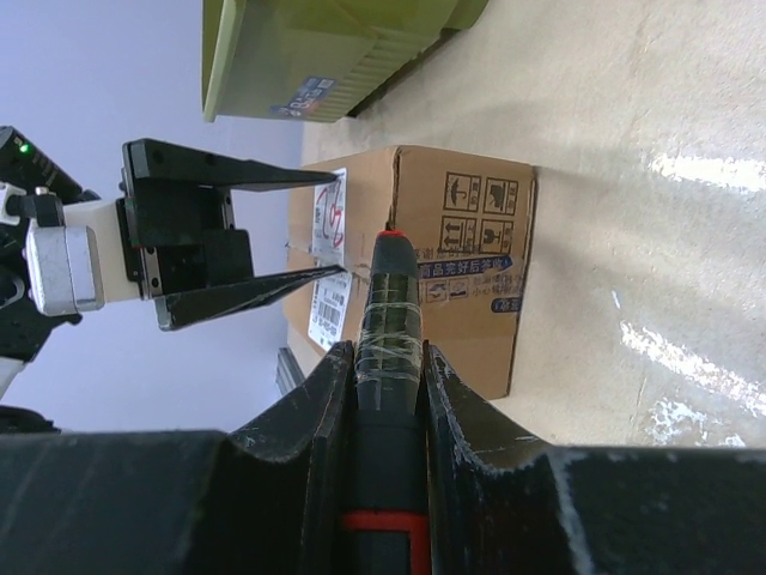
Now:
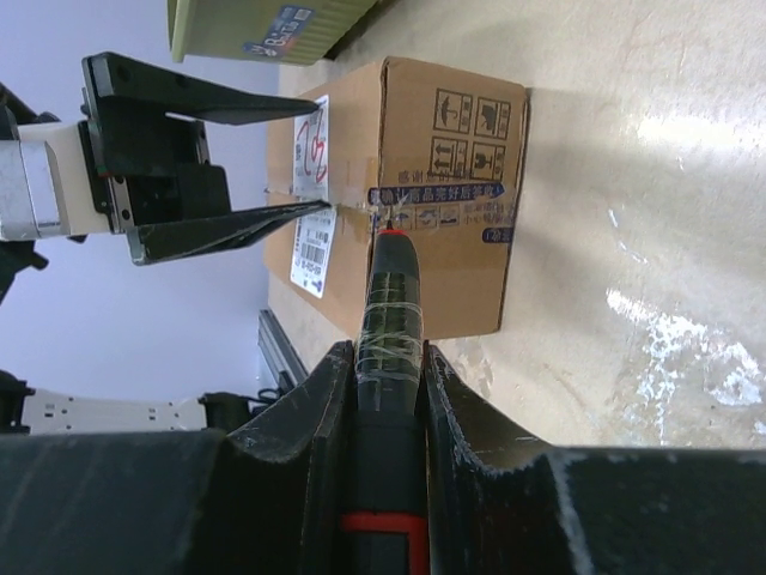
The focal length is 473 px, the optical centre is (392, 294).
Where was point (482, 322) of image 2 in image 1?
[492, 387]
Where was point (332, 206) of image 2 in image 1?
[347, 271]
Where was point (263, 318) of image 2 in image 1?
[282, 356]
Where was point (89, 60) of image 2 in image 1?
[128, 145]
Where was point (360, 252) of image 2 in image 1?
hidden
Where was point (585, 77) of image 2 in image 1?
[589, 162]
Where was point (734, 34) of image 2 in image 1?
[723, 140]
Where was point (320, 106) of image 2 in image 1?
[338, 176]
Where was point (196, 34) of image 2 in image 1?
[227, 100]
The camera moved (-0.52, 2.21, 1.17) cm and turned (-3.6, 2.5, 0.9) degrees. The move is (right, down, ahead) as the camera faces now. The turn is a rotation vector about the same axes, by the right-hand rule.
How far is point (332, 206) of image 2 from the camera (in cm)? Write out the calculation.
In image 1: (347, 271)
Lens distortion: small
Without the rotation = (347, 271) rotated by (3.6, -2.5, -0.9) degrees = (325, 242)
Parallax in y = 242 - 206 = 36 px
Pixels from centre = 242 - 294 = -52 px
Depth = (focal length * move down - pixels from centre * move ahead) / parallax = (473 * 2.21 - (-52) * 1.17) / 36 = (1045.33 - (-60.84)) / 36 = 1106.17 / 36 = 30.7 cm
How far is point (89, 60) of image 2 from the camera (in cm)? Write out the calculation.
In image 1: (128, 145)
Lens distortion: small
Without the rotation = (128, 145) rotated by (3.6, -2.5, -0.9) degrees = (91, 112)
Parallax in y = 112 - 60 = 52 px
Pixels from centre = 112 - 294 = -182 px
Depth = (focal length * move down - pixels from centre * move ahead) / parallax = (473 * 2.21 - (-182) * 1.17) / 52 = (1045.33 - (-212.94)) / 52 = 1258.27 / 52 = 24.2 cm
